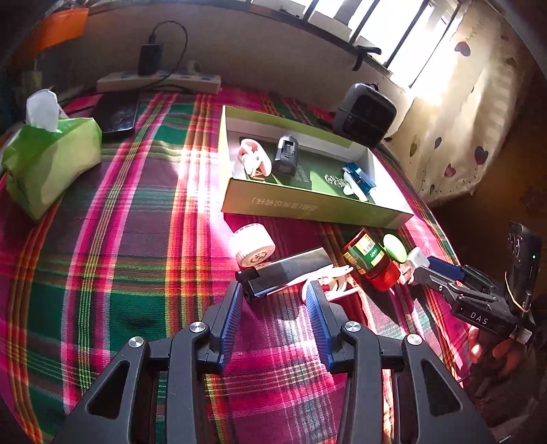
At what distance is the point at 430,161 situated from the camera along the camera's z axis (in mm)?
483

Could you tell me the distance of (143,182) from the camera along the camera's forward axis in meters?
0.15

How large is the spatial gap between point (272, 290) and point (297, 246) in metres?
0.05

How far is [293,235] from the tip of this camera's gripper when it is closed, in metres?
0.06

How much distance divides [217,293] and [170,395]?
0.09 meters

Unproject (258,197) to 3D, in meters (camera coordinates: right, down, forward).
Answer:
(-0.011, -0.026, 0.156)

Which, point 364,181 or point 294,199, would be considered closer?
point 294,199

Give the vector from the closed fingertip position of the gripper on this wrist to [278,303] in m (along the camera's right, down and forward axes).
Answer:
(0.004, 0.014, 0.007)

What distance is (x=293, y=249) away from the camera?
0.17 m

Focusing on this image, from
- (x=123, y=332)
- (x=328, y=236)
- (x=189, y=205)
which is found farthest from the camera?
(x=328, y=236)

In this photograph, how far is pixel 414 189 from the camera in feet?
1.36

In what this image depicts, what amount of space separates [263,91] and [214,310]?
0.50 m

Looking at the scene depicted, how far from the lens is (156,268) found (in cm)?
12.0

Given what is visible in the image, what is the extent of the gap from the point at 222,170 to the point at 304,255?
3.92 inches

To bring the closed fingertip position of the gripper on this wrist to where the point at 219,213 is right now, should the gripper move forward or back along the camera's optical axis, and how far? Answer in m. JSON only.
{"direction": "forward", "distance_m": 0.033}

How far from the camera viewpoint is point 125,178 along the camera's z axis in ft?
0.49

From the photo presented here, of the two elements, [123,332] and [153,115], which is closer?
[123,332]

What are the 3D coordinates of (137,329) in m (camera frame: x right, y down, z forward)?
(-0.078, 0.056, 0.094)

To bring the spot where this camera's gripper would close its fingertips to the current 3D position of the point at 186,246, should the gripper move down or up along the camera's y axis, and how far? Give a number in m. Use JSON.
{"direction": "up", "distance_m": 0.025}

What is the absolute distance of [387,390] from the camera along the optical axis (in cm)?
11.7

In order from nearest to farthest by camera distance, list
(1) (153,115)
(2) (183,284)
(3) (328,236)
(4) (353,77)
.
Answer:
(2) (183,284)
(3) (328,236)
(1) (153,115)
(4) (353,77)

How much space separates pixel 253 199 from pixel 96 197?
0.440 ft

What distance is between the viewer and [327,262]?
16.1 centimetres

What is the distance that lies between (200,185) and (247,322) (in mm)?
120

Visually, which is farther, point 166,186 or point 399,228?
point 399,228

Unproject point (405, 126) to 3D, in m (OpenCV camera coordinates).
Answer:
(0.419, -0.333, 0.506)

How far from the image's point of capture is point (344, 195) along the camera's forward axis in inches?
9.69
